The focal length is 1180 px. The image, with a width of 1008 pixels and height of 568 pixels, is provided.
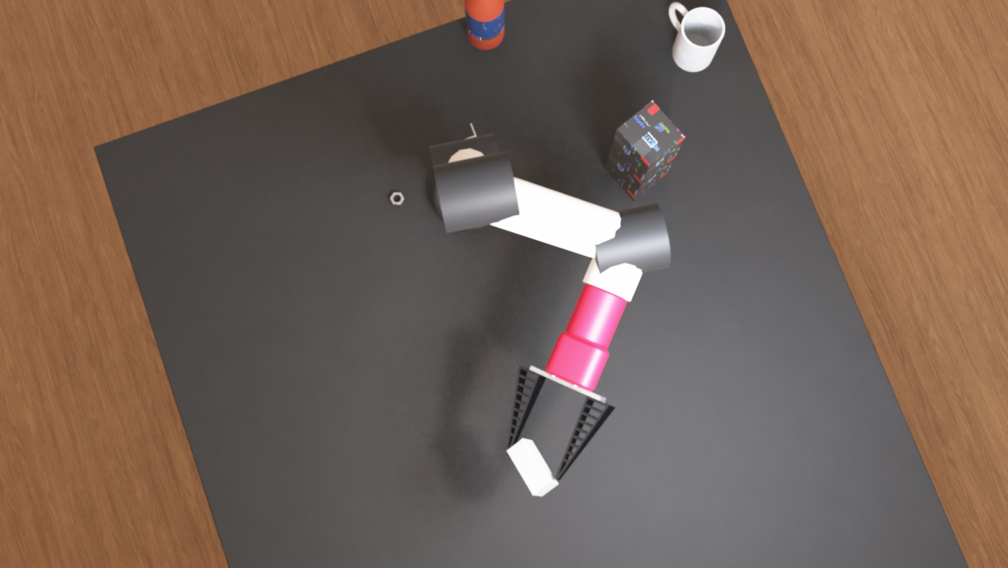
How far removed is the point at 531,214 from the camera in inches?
58.27

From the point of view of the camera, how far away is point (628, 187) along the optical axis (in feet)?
5.978

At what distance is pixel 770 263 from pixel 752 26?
4.050ft

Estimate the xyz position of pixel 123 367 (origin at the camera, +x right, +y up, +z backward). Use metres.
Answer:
(-0.887, -0.194, -2.760)

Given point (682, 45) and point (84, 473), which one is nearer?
point (682, 45)

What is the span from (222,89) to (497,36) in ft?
3.992

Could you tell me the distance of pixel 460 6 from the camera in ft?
9.553

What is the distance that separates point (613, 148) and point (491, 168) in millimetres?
345

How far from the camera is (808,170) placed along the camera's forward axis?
2.840 m

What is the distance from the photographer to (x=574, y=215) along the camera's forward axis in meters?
1.498

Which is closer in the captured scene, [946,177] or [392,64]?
[392,64]

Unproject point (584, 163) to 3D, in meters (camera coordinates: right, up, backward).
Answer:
(0.127, 0.190, -1.869)

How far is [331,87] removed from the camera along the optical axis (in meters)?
1.891

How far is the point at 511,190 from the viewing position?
4.757 ft

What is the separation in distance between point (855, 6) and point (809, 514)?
1583 millimetres

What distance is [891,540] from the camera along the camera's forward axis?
176.9 centimetres

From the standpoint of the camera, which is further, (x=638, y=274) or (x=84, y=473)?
(x=84, y=473)

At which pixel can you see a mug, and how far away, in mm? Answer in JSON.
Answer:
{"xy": [699, 33], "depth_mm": 1897}
